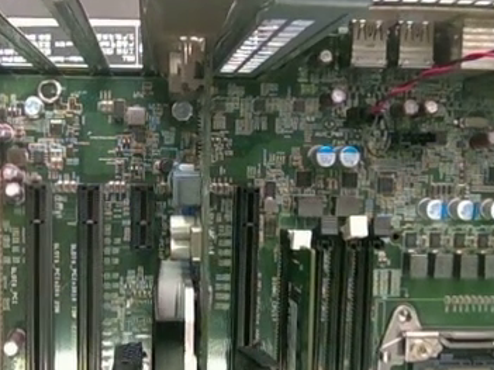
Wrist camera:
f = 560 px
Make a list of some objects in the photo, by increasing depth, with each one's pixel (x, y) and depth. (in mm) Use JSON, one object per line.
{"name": "blue capacitor", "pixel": [349, 156], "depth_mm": 214}
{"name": "black expansion slot", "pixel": [247, 200], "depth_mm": 216}
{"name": "black expansion slot", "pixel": [142, 235], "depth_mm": 219}

